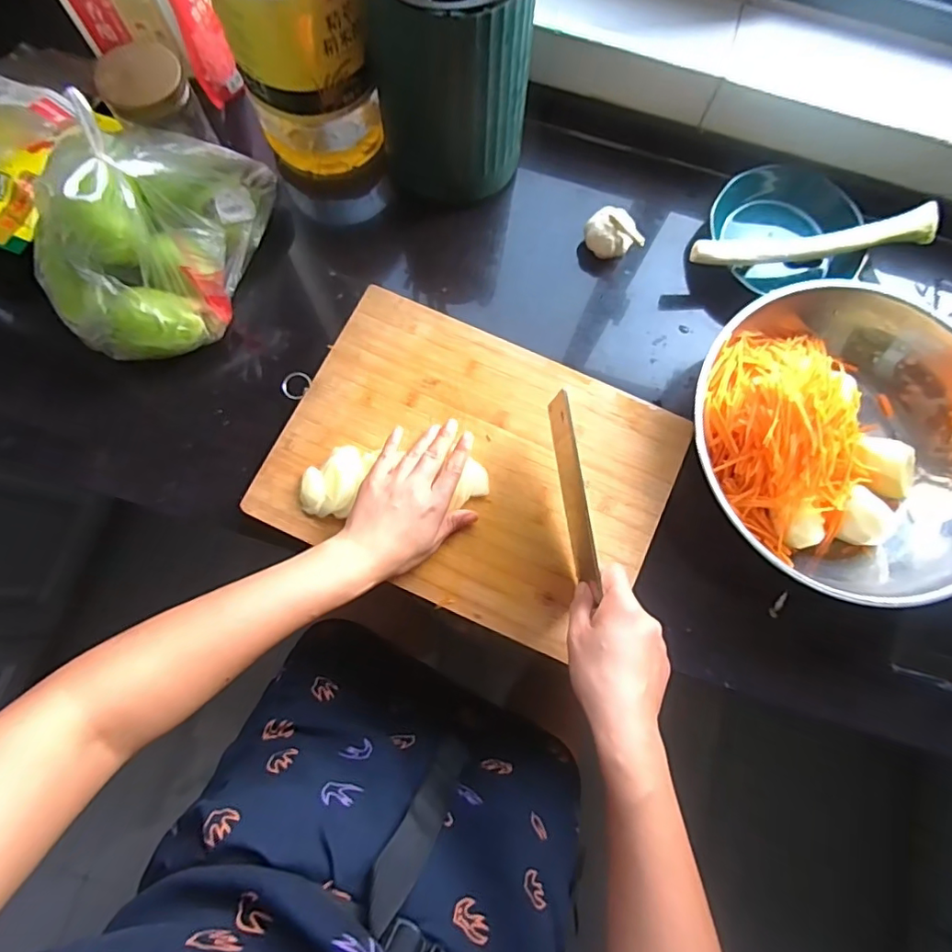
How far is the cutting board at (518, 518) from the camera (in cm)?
52.0
